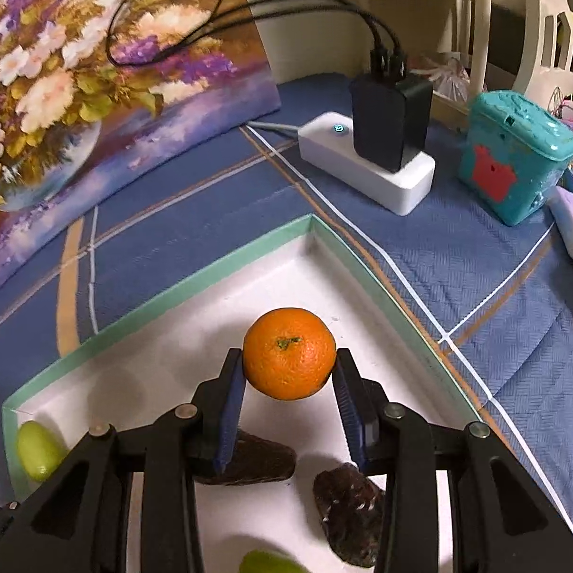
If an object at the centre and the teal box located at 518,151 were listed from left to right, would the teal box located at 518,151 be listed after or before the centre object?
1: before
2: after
2

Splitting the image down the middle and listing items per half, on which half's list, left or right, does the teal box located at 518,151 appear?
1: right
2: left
1

